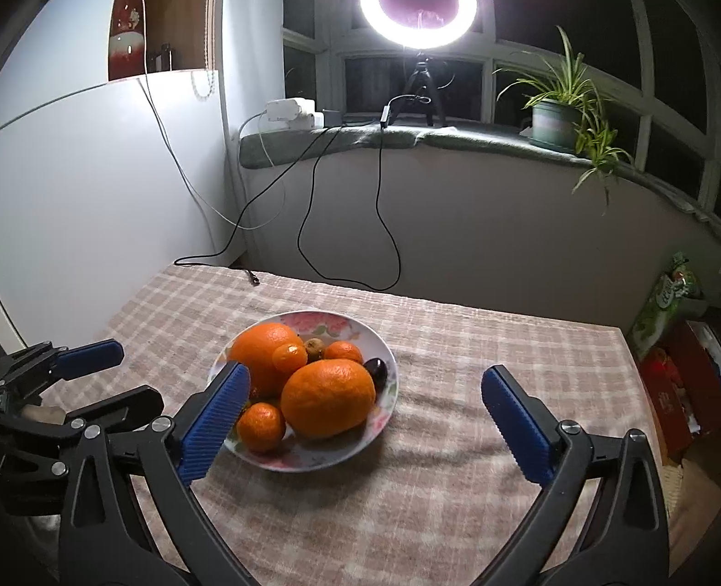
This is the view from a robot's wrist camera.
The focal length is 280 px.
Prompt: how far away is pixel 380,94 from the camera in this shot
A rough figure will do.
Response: 107 cm

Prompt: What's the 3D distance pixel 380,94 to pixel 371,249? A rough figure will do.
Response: 92 cm

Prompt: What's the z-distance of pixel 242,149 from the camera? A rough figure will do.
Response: 57 cm

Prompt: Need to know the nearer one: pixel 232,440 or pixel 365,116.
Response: pixel 232,440

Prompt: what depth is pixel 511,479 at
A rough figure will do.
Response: 17 cm

